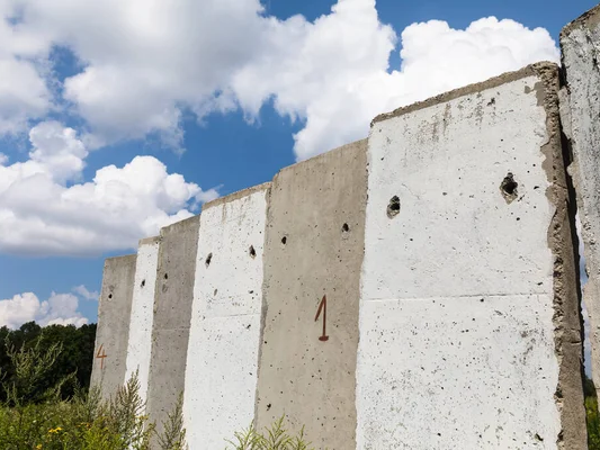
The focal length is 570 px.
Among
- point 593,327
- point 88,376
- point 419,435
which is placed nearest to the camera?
point 593,327

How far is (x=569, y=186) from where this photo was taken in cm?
342

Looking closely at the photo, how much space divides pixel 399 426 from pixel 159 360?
3.83 m

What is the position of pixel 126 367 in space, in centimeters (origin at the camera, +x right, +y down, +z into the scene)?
(-232, 190, 762)

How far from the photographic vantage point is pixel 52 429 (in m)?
5.00

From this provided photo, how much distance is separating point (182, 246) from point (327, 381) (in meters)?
3.03

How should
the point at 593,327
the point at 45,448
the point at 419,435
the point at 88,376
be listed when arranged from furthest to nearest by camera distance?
the point at 88,376 → the point at 45,448 → the point at 419,435 → the point at 593,327

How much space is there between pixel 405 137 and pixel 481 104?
62cm

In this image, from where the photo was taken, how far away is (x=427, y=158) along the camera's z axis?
4.10 m

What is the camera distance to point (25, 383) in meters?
4.51

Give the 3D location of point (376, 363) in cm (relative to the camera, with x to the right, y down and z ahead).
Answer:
(55, 100, 412)

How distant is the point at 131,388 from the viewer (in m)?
5.22

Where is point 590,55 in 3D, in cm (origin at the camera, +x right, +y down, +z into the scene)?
(162, -95, 325)

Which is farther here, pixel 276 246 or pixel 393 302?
pixel 276 246

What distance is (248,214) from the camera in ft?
19.2

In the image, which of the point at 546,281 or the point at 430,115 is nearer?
the point at 546,281

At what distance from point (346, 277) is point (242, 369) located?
1.60 m

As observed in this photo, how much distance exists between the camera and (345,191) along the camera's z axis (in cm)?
476

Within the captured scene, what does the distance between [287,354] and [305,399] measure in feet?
1.44

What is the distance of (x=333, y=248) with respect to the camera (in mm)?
4738

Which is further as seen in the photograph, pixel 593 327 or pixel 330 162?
pixel 330 162

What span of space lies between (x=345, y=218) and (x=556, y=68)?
1895 millimetres

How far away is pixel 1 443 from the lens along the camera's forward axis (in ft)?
15.4
